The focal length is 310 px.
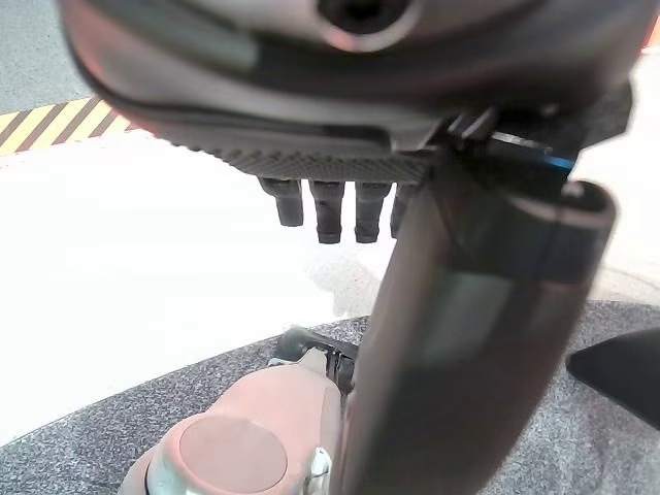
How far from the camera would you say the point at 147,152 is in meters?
0.526

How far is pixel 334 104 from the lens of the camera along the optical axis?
0.056 m

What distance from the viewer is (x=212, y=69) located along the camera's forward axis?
53mm

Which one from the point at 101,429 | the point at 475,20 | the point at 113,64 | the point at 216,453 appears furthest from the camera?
the point at 101,429

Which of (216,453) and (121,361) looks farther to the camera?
(121,361)

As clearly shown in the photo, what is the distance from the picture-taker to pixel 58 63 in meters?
0.546

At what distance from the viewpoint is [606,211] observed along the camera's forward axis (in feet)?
0.183

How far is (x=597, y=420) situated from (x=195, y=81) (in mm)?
709

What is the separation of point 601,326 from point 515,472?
0.939 ft

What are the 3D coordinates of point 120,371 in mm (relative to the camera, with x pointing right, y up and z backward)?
(-327, -163, -459)

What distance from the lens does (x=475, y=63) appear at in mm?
50

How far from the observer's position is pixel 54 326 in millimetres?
462

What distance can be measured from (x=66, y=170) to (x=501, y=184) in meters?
0.678

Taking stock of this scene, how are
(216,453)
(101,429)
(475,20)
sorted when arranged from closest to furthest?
(475,20) < (216,453) < (101,429)

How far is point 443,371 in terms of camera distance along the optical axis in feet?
0.257

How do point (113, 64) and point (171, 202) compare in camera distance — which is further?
point (171, 202)

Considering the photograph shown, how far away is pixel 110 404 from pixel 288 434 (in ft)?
1.321

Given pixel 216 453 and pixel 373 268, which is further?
pixel 373 268

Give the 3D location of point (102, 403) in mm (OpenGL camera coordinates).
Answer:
(-344, -204, -446)

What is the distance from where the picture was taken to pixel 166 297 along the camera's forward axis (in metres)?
0.489

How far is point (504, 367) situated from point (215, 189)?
1.771 feet

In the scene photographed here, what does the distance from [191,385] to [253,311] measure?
0.134 metres

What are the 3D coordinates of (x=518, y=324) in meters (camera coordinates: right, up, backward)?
(0.034, -0.013, -0.062)
